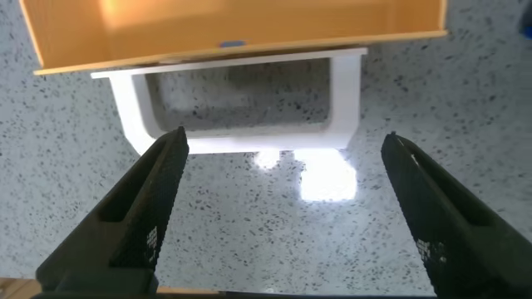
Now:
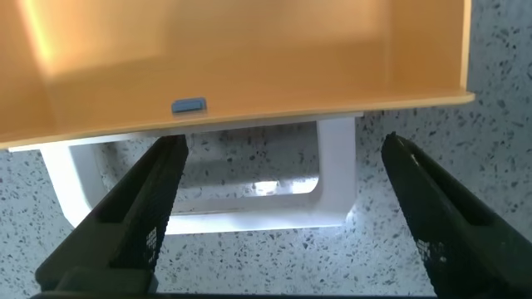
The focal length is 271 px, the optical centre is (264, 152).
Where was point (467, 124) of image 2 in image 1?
[456, 40]
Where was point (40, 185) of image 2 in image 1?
[78, 84]
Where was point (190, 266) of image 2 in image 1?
[204, 165]
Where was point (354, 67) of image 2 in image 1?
out of view
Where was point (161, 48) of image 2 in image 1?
out of view
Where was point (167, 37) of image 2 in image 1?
out of view
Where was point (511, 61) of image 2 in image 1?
out of view
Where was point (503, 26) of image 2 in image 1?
out of view
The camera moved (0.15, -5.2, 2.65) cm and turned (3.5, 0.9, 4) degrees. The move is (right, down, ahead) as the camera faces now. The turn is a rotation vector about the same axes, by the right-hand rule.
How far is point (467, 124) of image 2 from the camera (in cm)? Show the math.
Same point in image 1: (456, 40)
Lens distortion: small
With the camera's turn undone = (456, 40) rotated by (-3.5, -0.9, -4) degrees = (438, 48)
Shift in y = 48 - 124 = -76 px
Pixels from centre = 48 - 152 = -104 px
Depth = (focal length * move down - pixels from centre * move ahead) / shift = (271 * (-5.2) - (-104) * 2.65) / (-76) = (-1409.2 - (-275.6)) / (-76) = -1133.6 / (-76) = 14.9 cm
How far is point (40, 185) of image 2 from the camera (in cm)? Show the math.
Same point in image 1: (78, 84)
Lens distortion: small
With the camera's turn undone = (78, 84) rotated by (-3.5, -0.9, -4) degrees = (70, 114)
Shift in y = 114 - 185 = -71 px
Pixels from centre = 114 - 152 = -38 px
Depth = (focal length * move down - pixels from centre * move ahead) / shift = (271 * (-5.2) - (-38) * 2.65) / (-71) = (-1409.2 - (-100.7)) / (-71) = -1308.5 / (-71) = 18.4 cm
